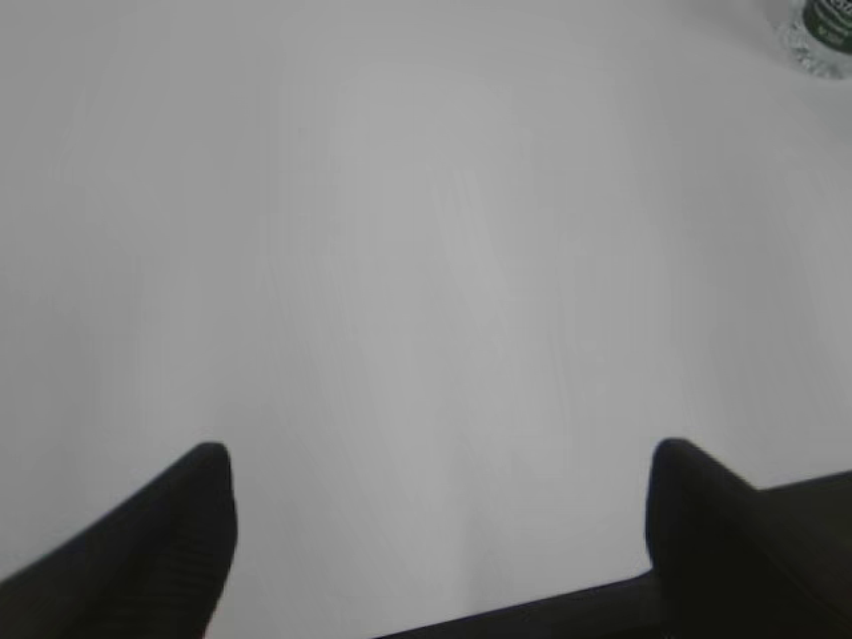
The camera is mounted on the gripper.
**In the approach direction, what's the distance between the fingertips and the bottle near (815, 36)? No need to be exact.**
13 in

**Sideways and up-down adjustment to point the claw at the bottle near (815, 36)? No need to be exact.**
right: 9 in, up: 3 in

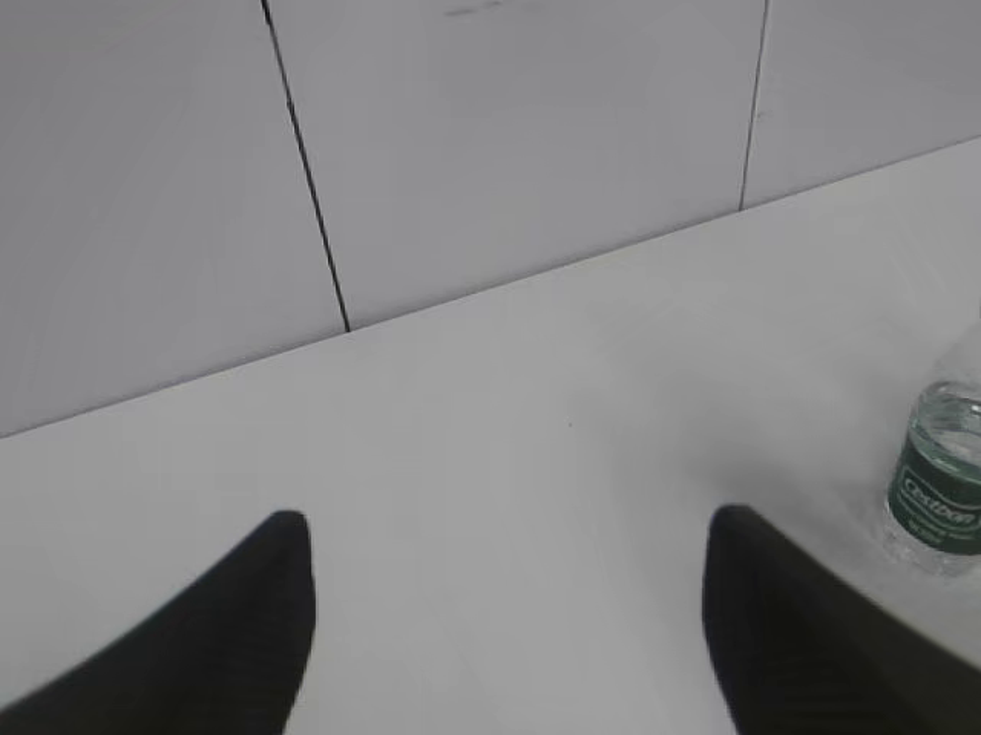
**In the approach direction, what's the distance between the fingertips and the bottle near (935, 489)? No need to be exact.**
9 in

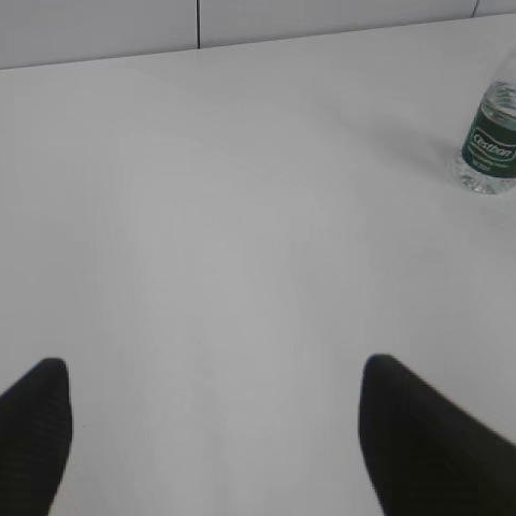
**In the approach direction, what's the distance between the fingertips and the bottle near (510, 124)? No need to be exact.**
14 in

